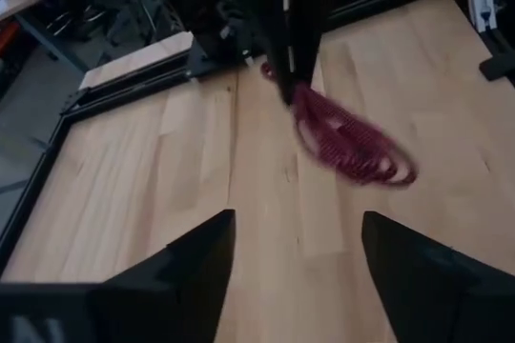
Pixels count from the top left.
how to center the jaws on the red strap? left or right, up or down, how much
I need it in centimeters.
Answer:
2.2 to the right, 1.9 up
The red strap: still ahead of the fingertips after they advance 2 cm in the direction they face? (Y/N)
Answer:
Y
